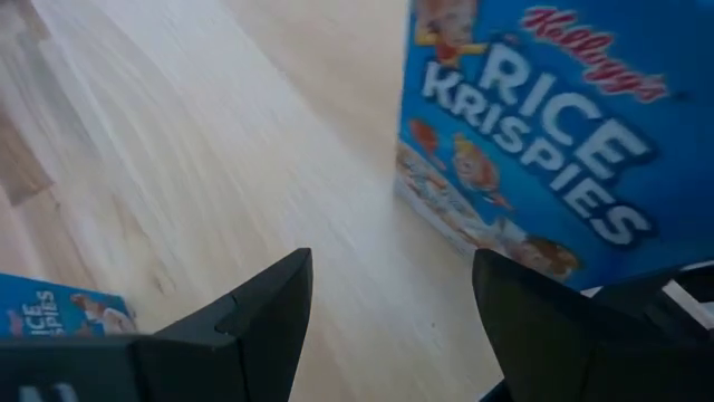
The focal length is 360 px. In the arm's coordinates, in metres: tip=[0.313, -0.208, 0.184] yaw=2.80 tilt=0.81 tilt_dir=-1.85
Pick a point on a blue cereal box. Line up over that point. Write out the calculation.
Blue cereal box: at (48, 308)
Going straight down, the gripper lands at: (393, 291)
Error right in the image ≈ -0.202 m
Error up in the image ≈ 0.004 m
Image right, in the arm's axes = (cos(yaw), sin(yaw)) = (cos(2.80), sin(2.80)) = (-0.942, 0.335)
Image up, in the arm's axes = (-sin(yaw), cos(yaw)) = (-0.335, -0.942)
Move = error right · image right + error up · image up = -0.202 · (-0.942, 0.335) + 0.004 · (-0.335, -0.942) = (0.189, -0.071) m
New position = tip + move = (0.313, -0.208) + (0.189, -0.071) = (0.502, -0.279) m
Distance to move = √(0.189² + (-0.071)²) = 0.202 m
Already lined up (within 0.02 m)? 0.202 ≥ 0.02, so no
